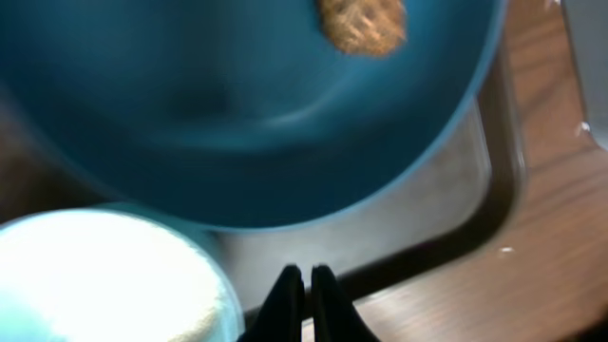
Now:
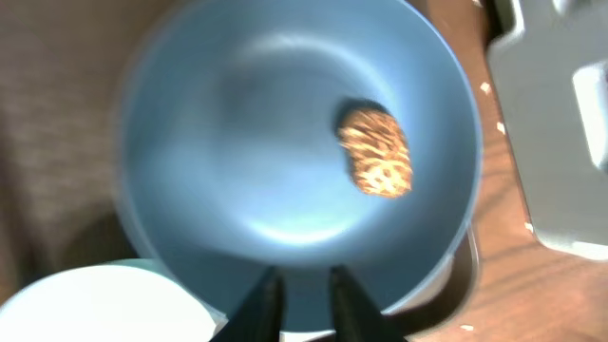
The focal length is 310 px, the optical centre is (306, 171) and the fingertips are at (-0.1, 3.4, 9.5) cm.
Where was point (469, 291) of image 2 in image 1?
[513, 207]
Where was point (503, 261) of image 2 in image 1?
[551, 170]
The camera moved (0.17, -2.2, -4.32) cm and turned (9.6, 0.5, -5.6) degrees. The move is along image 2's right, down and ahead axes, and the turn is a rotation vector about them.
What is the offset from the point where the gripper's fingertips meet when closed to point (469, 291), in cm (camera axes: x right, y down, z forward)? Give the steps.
Same point in image 1: (513, 207)
Lens distortion: small
Corrected for the turn = (513, 207) rotated by (-9.6, -0.5, 5.6) degrees = (510, 282)
Shift in x = 510 − 469 = 41 px
Pixels from centre = 510 − 306 = 204 px
Depth = (focal length × move right − pixels from centre × move ahead) ÷ shift = (310 × 0.17 − 204 × (-4.32)) ÷ 41 = (52.7 − (-881.28)) ÷ 41 = 933.98 ÷ 41 = 22.8 cm
Right of the camera ≈ 12.2 cm
Down from the camera ≈ 8.9 cm
Offset = (right, down, depth) − fingertips = (12.2, 8.9, 22.8) − (-0.1, 3.4, 9.5) = (12.3, 5.5, 13.3) cm
If I closed now, would that point be between the fingertips? no
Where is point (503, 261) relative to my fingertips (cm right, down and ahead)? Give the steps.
Same point in image 1: (551, 170)
Lens distortion: small
Corrected for the turn = (551, 170) rotated by (-9.6, -0.5, 5.6) degrees = (548, 246)
Shift in x = 548 − 503 = 45 px
Pixels from centre = 548 − 306 = 242 px
Depth = (focal length × move right − pixels from centre × move ahead) ÷ shift = (310 × 0.17 − 242 × (-4.32)) ÷ 45 = (52.7 − (-1045.44)) ÷ 45 = 1098.14 ÷ 45 = 24.4 cm
Right of the camera ≈ 15.7 cm
Down from the camera ≈ 7.2 cm
Offset = (right, down, depth) − fingertips = (15.7, 7.2, 24.4) − (-0.1, 3.4, 9.5) = (15.8, 3.8, 14.9) cm
If I closed now, would that point be between the fingertips? no
